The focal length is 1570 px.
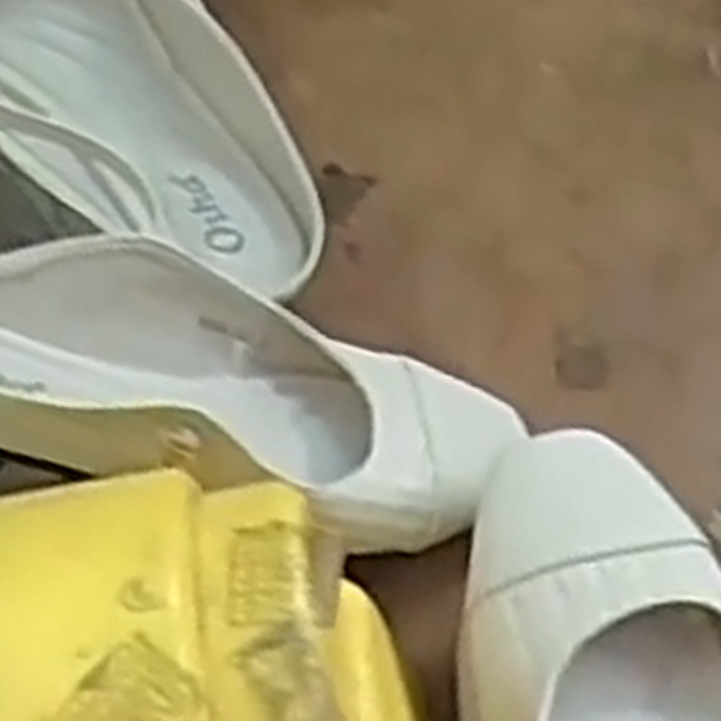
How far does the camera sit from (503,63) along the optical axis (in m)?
0.694

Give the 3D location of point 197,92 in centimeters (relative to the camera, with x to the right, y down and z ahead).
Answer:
(-6.1, -10.1, 59.0)

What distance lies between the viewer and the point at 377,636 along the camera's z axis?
0.474 meters

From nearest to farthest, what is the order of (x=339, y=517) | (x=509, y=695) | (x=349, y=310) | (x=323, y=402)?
(x=509, y=695) < (x=339, y=517) < (x=323, y=402) < (x=349, y=310)

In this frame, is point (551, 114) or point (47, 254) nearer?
point (47, 254)

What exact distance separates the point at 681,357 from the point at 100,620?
1.047 ft

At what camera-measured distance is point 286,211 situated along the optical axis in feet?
1.894

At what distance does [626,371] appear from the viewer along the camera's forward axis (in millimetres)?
591

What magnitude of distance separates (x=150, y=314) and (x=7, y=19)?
0.135 meters

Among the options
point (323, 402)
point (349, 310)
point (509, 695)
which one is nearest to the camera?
point (509, 695)

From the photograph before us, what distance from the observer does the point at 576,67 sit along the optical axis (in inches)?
27.08

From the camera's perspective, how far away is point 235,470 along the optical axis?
47.8cm

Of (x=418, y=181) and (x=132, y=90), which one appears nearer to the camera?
(x=132, y=90)

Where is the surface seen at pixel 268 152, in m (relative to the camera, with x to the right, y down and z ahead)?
(-0.034, -0.076, 0.575)

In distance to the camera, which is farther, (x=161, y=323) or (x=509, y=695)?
(x=161, y=323)

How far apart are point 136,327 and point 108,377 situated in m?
0.020

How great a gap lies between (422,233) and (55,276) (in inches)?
6.62

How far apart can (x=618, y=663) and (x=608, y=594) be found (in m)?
0.026

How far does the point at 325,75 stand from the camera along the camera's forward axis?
70.8 centimetres

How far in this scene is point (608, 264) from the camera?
629mm

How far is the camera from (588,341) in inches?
23.71

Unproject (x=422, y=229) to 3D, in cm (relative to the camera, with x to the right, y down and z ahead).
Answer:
(2.5, -5.3, 63.4)

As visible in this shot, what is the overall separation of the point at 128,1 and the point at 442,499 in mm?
231
